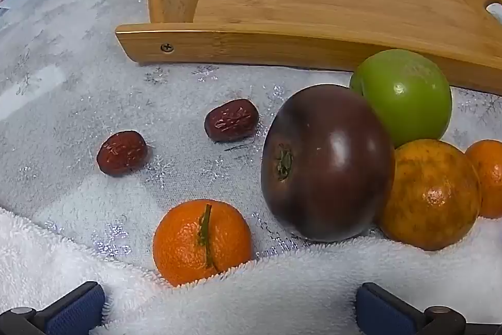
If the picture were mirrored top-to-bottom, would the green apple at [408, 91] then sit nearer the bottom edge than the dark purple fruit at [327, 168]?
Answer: yes
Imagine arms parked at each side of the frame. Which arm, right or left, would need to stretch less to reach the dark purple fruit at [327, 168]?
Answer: right
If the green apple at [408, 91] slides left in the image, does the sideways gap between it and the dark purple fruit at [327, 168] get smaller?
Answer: yes
